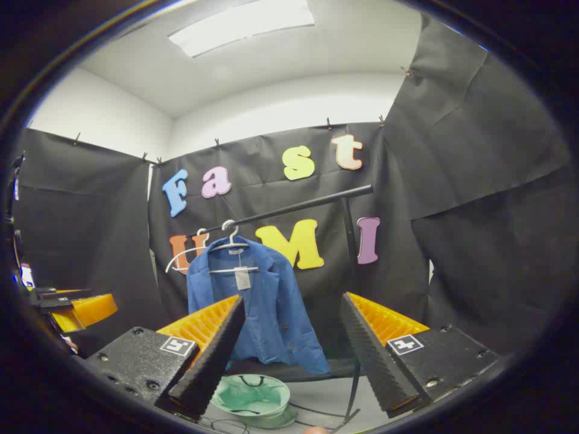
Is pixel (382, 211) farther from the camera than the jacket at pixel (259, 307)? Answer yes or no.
Yes

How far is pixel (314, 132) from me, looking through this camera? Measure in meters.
1.314

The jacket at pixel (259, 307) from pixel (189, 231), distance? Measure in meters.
0.808

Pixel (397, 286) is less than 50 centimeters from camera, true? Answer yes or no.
No

